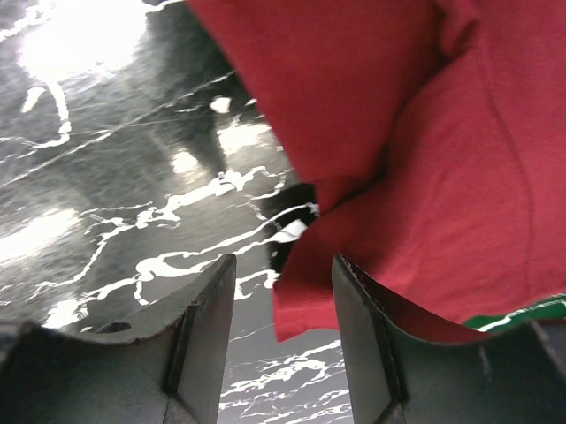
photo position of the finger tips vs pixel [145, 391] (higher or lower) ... higher
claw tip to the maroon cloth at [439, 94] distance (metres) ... 0.088
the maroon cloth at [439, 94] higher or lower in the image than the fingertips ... higher
